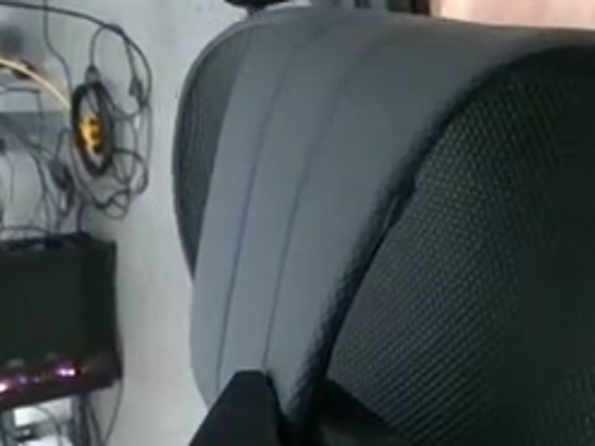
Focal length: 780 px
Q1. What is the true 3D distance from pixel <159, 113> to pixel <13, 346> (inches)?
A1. 30.5 in

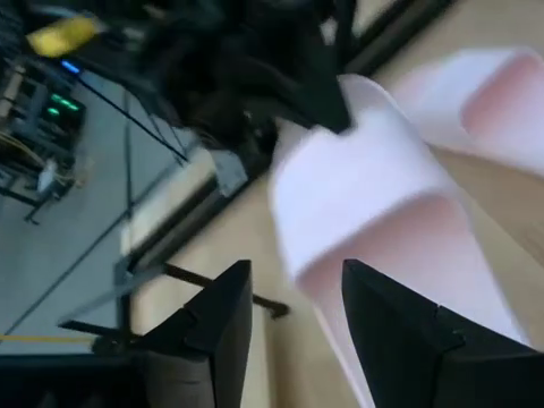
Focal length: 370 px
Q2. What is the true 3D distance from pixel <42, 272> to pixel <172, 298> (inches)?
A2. 133.6 in

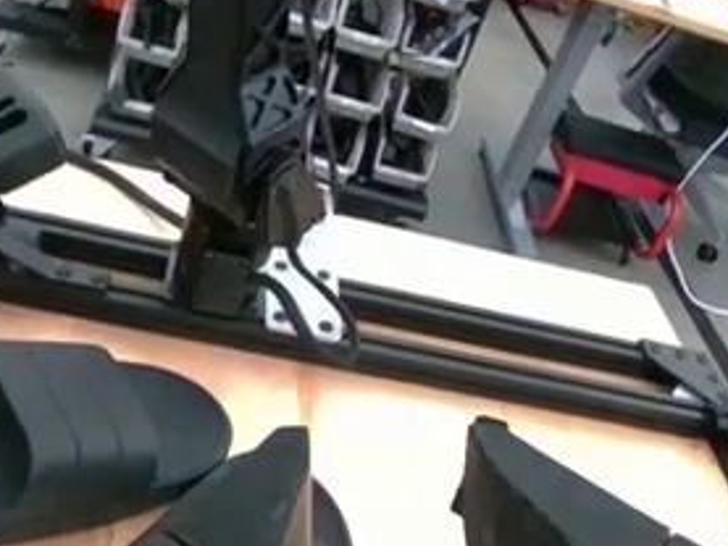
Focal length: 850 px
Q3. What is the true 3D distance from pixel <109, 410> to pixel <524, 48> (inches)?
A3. 150.6 in

